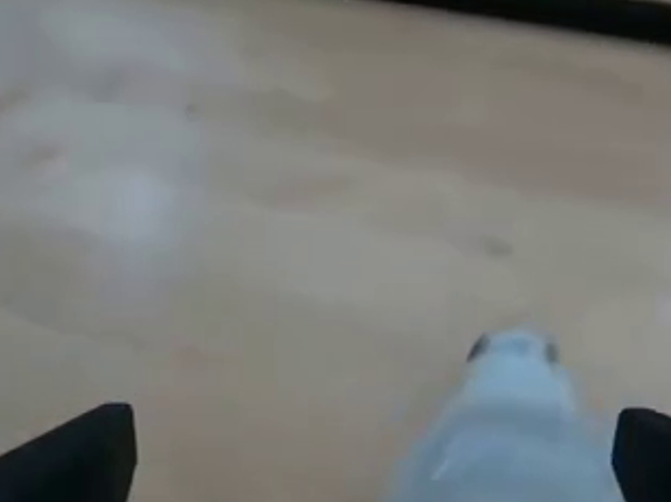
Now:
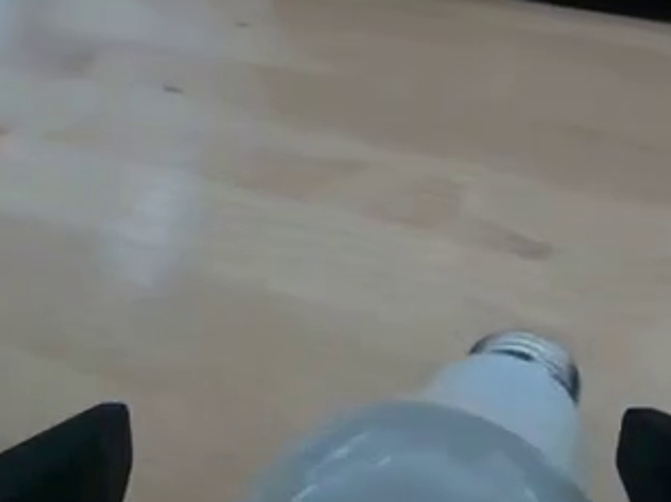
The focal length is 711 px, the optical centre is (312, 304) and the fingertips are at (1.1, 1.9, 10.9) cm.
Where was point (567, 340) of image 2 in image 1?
[542, 328]
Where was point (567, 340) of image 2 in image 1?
[542, 328]
